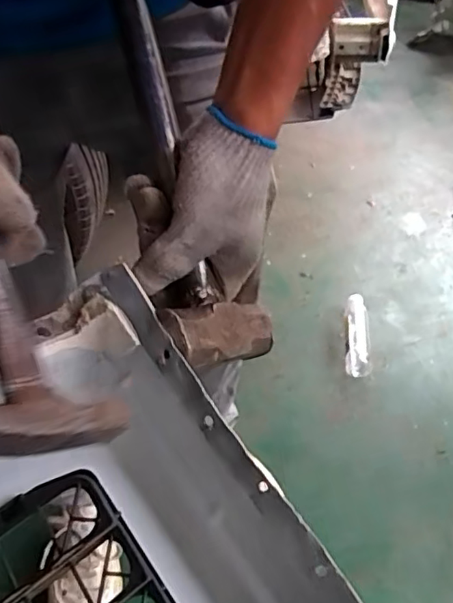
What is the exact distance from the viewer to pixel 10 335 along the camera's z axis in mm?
256

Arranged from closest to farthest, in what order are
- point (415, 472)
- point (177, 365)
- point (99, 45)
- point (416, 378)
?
point (177, 365) < point (99, 45) < point (415, 472) < point (416, 378)

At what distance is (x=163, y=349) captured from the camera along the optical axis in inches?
12.66

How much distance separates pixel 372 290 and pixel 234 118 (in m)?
1.00

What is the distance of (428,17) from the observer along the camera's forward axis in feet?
8.09

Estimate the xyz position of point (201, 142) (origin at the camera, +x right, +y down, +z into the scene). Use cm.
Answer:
(-1.5, -10.3, 35.0)

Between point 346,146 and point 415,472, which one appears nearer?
point 415,472

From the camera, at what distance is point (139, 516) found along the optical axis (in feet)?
1.09

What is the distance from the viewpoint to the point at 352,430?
1.02 metres

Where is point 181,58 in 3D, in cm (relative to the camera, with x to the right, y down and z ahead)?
(-3.9, -21.7, 48.3)

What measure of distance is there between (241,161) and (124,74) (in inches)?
8.52

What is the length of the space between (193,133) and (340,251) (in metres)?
1.04

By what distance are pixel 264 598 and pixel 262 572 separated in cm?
1.4

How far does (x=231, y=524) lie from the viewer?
0.30 m

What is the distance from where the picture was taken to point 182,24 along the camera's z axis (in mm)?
471

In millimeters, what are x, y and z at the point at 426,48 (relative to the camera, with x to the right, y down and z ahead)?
(938, -1192, 2460)

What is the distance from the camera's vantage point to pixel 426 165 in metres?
1.70

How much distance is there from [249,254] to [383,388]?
0.80 m

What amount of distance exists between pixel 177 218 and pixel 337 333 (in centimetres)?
86.9

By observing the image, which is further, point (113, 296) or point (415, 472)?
point (415, 472)

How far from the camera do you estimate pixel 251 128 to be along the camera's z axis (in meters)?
0.35

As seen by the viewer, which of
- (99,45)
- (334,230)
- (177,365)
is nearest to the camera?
(177,365)

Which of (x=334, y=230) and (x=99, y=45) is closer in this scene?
(x=99, y=45)
